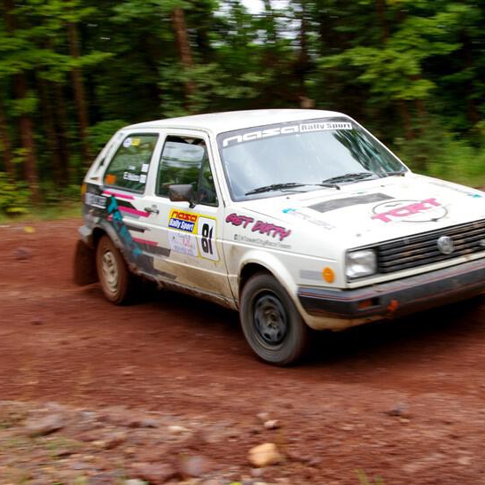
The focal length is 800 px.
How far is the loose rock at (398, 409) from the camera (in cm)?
468.0
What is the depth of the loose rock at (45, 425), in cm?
474.6
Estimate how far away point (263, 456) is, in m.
4.270
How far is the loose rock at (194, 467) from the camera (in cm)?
418.8
